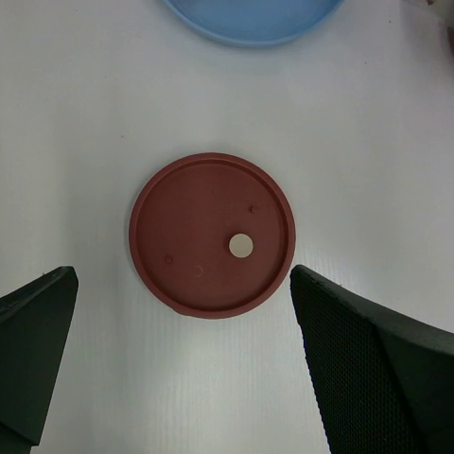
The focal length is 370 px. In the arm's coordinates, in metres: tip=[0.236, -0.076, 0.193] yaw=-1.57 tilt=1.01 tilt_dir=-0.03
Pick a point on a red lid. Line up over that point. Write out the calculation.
Red lid: pixel (209, 198)
Spot straight below the gripper: (172, 277)
Gap right in the image ~ 0.032 m
Gap up in the image ~ 0.071 m
Image right, in the arm's axes = (cos(yaw), sin(yaw)) = (cos(-1.57), sin(-1.57)) = (0.001, -1.000)
Image up, in the arm's axes = (-sin(yaw), cos(yaw)) = (1.000, 0.001)
Move = gap right * image right + gap up * image up = 0.032 * (0.001, -1.000) + 0.071 * (1.000, 0.001) = (0.071, -0.032) m
New position = tip + move = (0.236, -0.076) + (0.071, -0.032) = (0.307, -0.108) m
Length of the move = sqrt(0.071**2 + (-0.032)**2) = 0.078 m
Lined up already (within 0.02 m)? 0.078 >= 0.02, so no
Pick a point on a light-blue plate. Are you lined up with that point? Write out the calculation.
Light-blue plate: pixel (236, 23)
Spot straight below the gripper: (172, 277)
Gap right in the image ~ 0.059 m
Gap up in the image ~ 0.239 m
Image right, in the arm's axes = (cos(yaw), sin(yaw)) = (cos(-1.57), sin(-1.57)) = (0.001, -1.000)
Image up, in the arm's axes = (-sin(yaw), cos(yaw)) = (1.000, 0.001)
Move = gap right * image right + gap up * image up = 0.059 * (0.001, -1.000) + 0.239 * (1.000, 0.001) = (0.239, -0.059) m
New position = tip + move = (0.236, -0.076) + (0.239, -0.059) = (0.475, -0.135) m
Length of the move = sqrt(0.239**2 + (-0.059)**2) = 0.246 m
Lined up (within 0.02 m)? 0.246 >= 0.02, so no
